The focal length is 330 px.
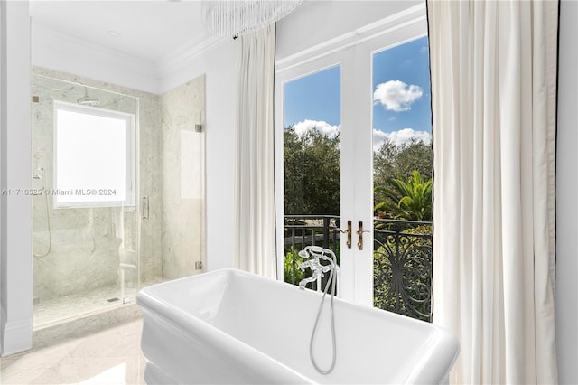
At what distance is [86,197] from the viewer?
2967mm

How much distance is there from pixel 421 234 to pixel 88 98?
295 cm

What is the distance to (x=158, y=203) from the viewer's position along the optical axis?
388 cm

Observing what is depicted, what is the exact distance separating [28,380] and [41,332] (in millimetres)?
573

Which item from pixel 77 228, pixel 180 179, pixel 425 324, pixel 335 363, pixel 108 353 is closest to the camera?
pixel 425 324

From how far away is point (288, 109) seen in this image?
2.76 meters

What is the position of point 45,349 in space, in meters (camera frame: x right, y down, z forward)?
(-1.86, 1.20, 2.56)

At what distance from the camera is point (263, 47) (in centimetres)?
270

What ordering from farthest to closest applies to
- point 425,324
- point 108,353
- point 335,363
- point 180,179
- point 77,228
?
point 180,179
point 77,228
point 108,353
point 335,363
point 425,324

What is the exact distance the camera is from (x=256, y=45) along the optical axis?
2771 millimetres

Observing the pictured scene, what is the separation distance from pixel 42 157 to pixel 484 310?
10.7 feet

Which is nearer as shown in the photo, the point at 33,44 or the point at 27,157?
the point at 27,157

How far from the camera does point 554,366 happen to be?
1.38m

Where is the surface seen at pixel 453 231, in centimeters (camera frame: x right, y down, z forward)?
(81, 19, 164)

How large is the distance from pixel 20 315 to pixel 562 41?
12.3 feet

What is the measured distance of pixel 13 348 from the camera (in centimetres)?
248

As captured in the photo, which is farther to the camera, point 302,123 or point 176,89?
point 176,89

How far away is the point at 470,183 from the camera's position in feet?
5.29

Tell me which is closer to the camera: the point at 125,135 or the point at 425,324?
the point at 425,324

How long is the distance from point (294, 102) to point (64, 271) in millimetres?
2456

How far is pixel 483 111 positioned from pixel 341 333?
4.02 feet

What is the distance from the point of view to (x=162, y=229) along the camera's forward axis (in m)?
3.84

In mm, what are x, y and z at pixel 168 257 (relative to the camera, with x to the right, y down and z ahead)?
(-1382, 740, 3830)
